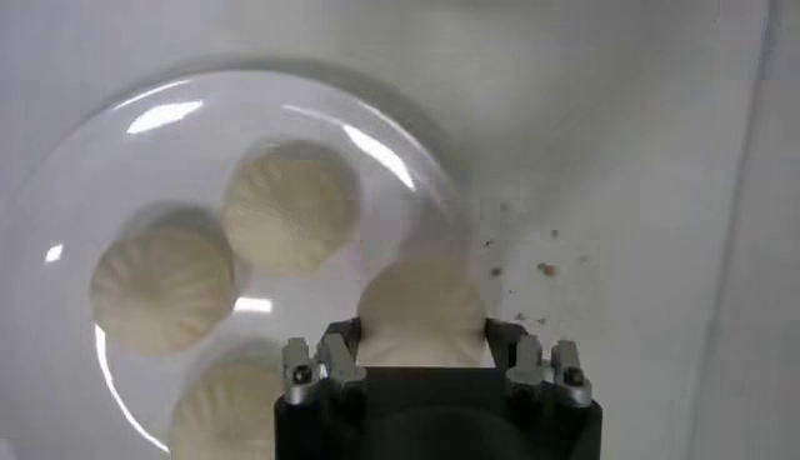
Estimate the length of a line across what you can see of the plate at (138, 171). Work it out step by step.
True size ≈ 17.8 cm
Opposite edges: (97, 114), (255, 349)
Size in pixels = √((255 - 97)² + (349 - 114)²) = 283 px
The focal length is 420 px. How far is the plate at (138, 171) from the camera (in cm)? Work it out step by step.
Depth = focal length × true size / size in pixels = 420 × 17.8 / 283 = 26.4 cm
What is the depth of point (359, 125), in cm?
27.9
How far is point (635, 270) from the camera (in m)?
0.318
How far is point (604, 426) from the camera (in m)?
0.315
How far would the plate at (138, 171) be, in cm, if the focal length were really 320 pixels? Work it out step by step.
Depth = focal length × true size / size in pixels = 320 × 17.8 / 283 = 20.1 cm
